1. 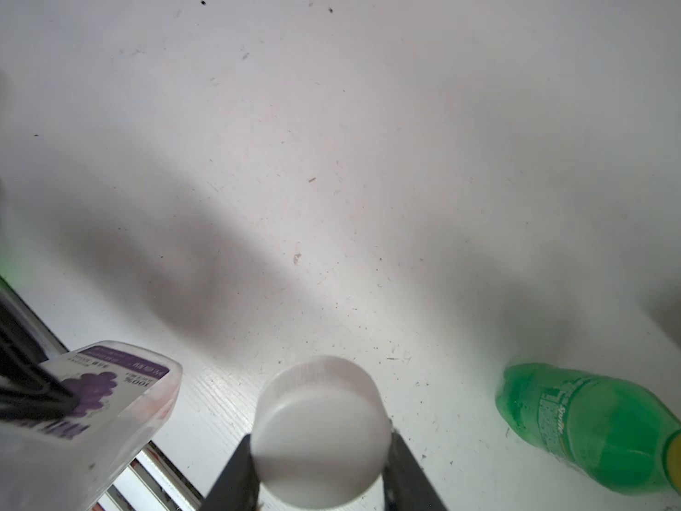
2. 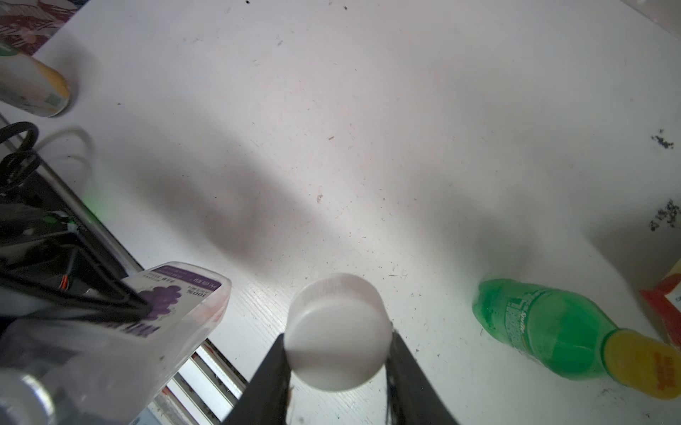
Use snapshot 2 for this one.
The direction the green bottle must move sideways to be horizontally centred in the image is left.
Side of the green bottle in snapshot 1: right.
